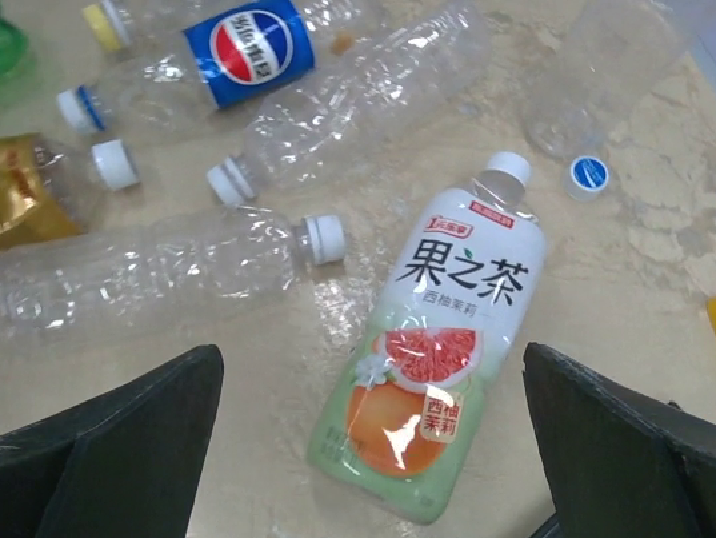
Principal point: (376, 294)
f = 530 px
- Suppose the camera sits at the origin with axes x right, y up, z backward. Where, in centimeters, is the bottle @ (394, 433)?
= (0.9, -6.7, -25.4)
